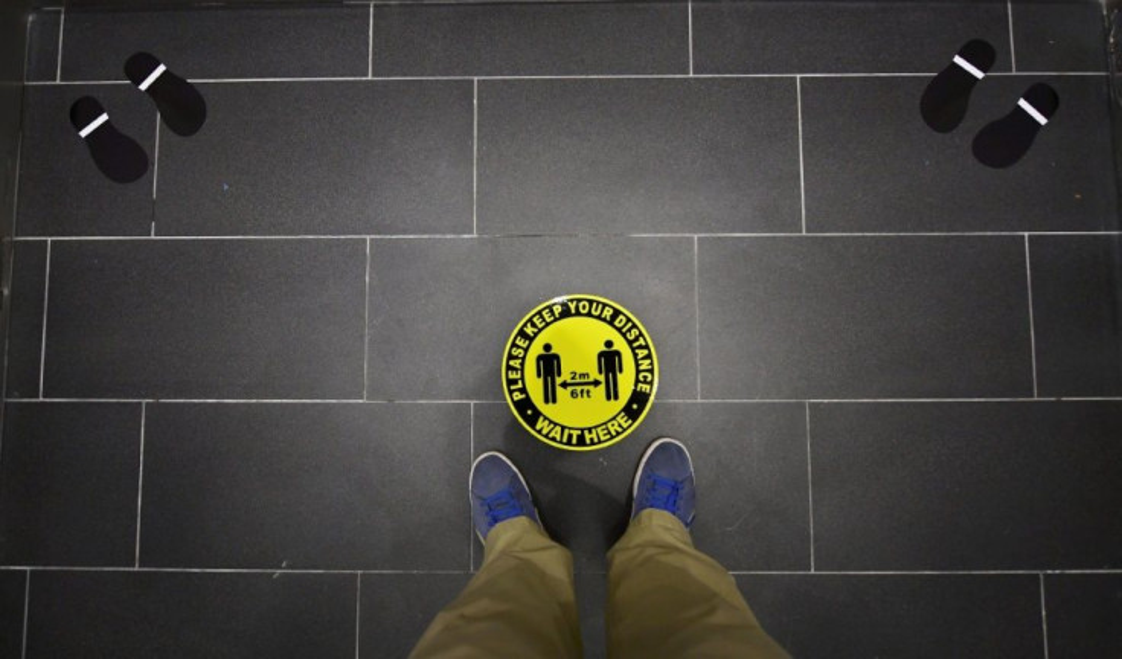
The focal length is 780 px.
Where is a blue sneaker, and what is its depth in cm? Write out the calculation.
Location: (497, 493)
Opposite edges: (490, 452), (502, 520)
Size in pixels = sqrt((502 - 490)**2 + (520 - 452)**2) = 69 px
Physical size ~ 12.4 cm
Depth = focal length * physical size / size in pixels = 780 * 12.4 / 69 = 140.2 cm
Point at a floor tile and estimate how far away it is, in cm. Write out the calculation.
Location: (863, 316)
Opposite edges: (702, 316), (1028, 319)
Size in pixels = sqrt((1028 - 702)**2 + (319 - 316)**2) = 326 px
Physical size ~ 60.4 cm
Depth = focal length * physical size / size in pixels = 780 * 60.4 / 326 = 144.5 cm
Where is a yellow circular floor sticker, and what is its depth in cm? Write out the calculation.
Location: (580, 372)
Opposite edges: (519, 324), (641, 421)
Size in pixels = sqrt((641 - 519)**2 + (421 - 324)**2) = 156 px
Physical size ~ 28.6 cm
Depth = focal length * physical size / size in pixels = 780 * 28.6 / 156 = 143.0 cm
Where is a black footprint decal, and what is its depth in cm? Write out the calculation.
Location: (956, 86)
Opposite edges: (930, 127), (984, 41)
Size in pixels = sqrt((984 - 930)**2 + (127 - 41)**2) = 102 px
Physical size ~ 19.1 cm
Depth = focal length * physical size / size in pixels = 780 * 19.1 / 102 = 146.1 cm
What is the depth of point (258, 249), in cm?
147.1
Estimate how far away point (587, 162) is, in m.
1.471
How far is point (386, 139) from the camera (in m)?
1.485
